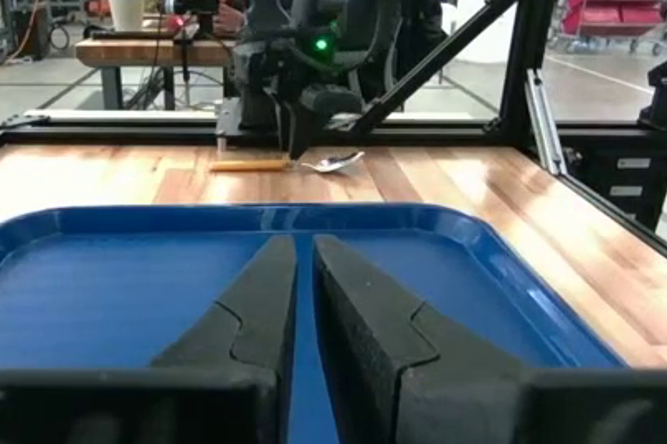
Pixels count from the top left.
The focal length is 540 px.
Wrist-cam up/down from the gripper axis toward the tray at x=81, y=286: Down.
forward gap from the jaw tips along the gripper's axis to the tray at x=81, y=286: 27.2 centimetres.
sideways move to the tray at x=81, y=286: Left: 15.4 centimetres.
